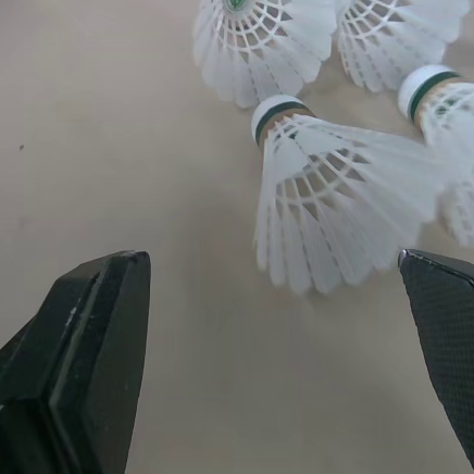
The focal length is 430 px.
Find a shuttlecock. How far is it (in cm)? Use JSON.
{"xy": [265, 27], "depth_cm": 19.0}
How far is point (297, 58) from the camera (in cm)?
19.3
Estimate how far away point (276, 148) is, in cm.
15.7
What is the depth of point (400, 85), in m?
0.194
